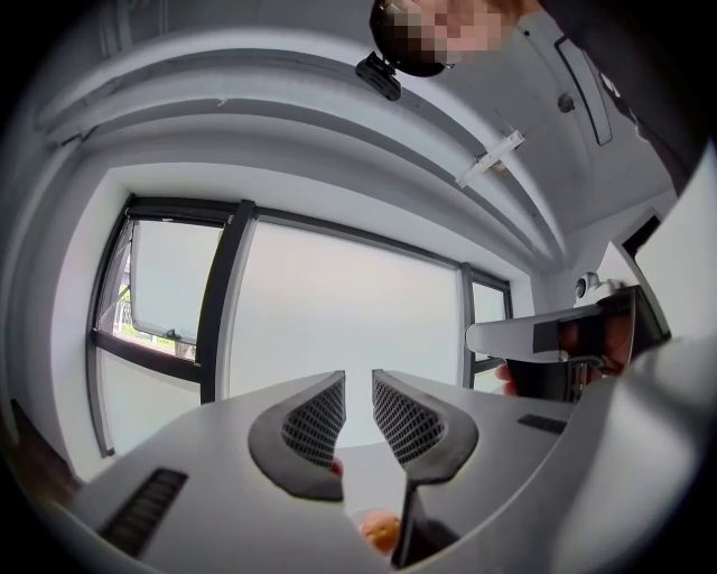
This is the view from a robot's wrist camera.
whats closer to the camera the spot at pixel (225, 290) or the spot at pixel (376, 295)
Answer: Pretty sure it's the spot at pixel (225, 290).
Taking 70 in as the threshold, is the spot at pixel (230, 235) beyond it from the camera? Return a boolean.
Answer: false
please estimate depth for the spot at pixel (481, 358)
(in inches)
Answer: 48.2 in.
Camera-to-spot at pixel (247, 238) range (inches)?
Answer: The spot at pixel (247, 238) sits about 30.3 in away.
What is the distance between the camera and the spot at pixel (271, 288) (inches)?
Answer: The camera is 31.8 in from the spot at pixel (271, 288).
Need depth of the spot at pixel (477, 233) from the camera. (in inches)
Answer: It's 40.0 in away.
